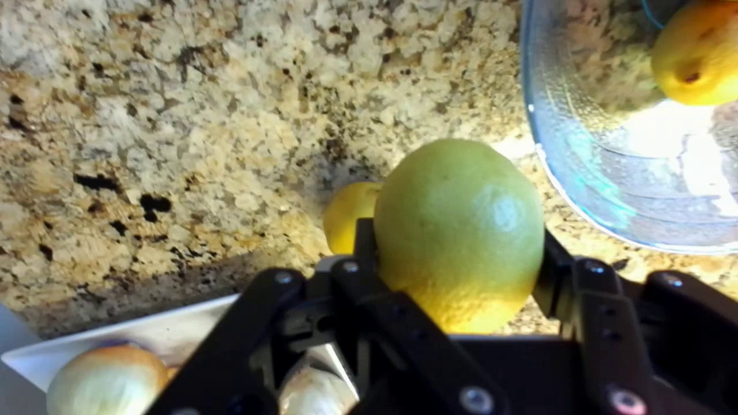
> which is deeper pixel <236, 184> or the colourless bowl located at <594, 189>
pixel <236, 184>
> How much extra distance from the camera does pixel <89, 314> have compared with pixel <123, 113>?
10.8 cm
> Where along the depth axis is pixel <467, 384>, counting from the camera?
7.2 cm
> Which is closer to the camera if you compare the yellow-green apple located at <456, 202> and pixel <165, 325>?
the yellow-green apple located at <456, 202>
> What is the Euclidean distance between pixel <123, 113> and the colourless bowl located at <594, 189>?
29.8 cm
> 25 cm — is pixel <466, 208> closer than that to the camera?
yes
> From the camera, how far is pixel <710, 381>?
10.6 cm
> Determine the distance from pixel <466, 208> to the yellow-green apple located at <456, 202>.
0.4 cm
